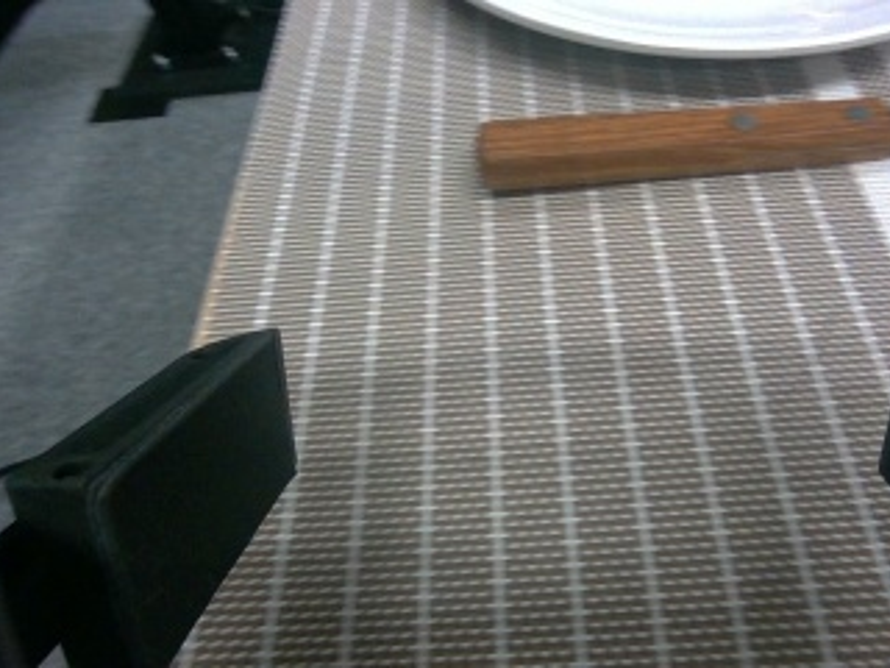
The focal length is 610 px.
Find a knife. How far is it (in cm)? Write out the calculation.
Location: (693, 143)
Edge pixels: (796, 101), (801, 165)
Size in pixels = sqrt((801 - 796)^2 + (165 - 101)^2) = 64 px
Actual size ≈ 1.5 cm
Depth = focal length * actual size / size in pixels = 610 * 1.5 / 64 = 14.3 cm
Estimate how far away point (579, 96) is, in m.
0.166
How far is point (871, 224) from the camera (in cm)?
13.7
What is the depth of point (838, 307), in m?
0.126
